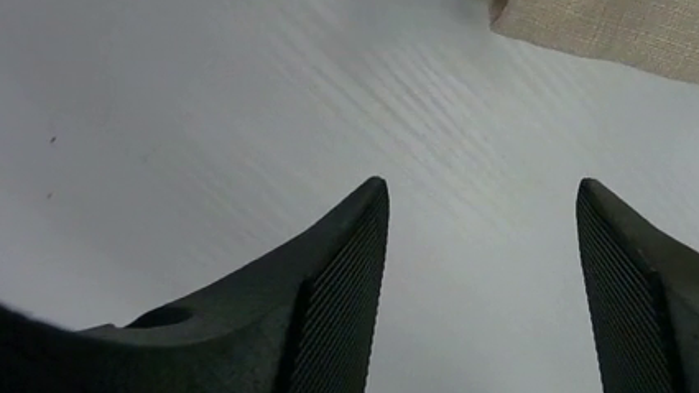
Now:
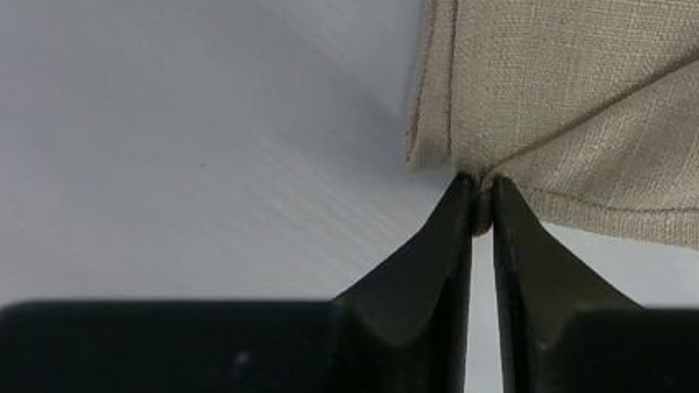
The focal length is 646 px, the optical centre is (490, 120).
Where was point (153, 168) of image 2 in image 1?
out of view
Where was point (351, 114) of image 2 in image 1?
out of view
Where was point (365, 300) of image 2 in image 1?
on the gripper
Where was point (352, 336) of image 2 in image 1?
on the gripper
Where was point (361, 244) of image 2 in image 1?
[406, 67]
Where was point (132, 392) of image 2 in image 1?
on the gripper
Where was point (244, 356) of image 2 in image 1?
on the gripper
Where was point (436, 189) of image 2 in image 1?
[479, 20]
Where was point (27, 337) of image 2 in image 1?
on the gripper
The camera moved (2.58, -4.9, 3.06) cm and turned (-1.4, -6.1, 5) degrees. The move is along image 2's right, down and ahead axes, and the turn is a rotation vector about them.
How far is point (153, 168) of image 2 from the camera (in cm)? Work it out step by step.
In image 1: out of view, so can't triangulate
Depth ≈ 14.5 cm
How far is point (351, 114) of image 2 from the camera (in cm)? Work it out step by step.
In image 1: out of view, so can't triangulate
Depth ≈ 14.0 cm
